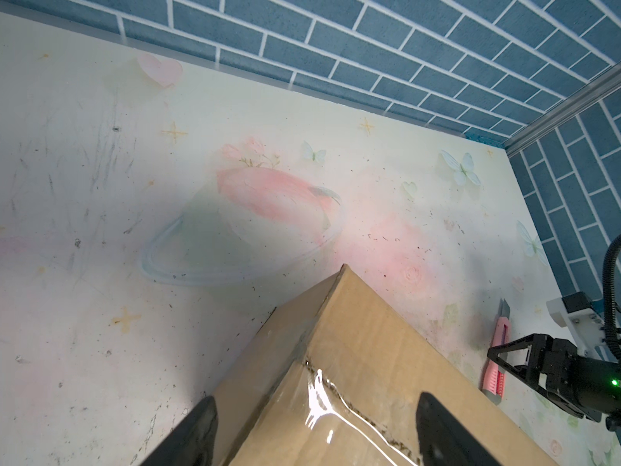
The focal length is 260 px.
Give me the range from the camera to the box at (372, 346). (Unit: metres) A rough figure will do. Roughly 0.16 metres.
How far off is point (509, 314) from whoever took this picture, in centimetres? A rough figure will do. Roughly 49 centimetres.
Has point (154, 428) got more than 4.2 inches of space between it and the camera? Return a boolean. True
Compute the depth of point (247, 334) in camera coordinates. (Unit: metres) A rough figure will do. Roughly 0.29 metres.
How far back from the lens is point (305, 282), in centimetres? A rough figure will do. Roughly 34 centimetres.
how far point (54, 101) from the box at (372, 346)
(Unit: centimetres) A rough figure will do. Roughly 41 centimetres.
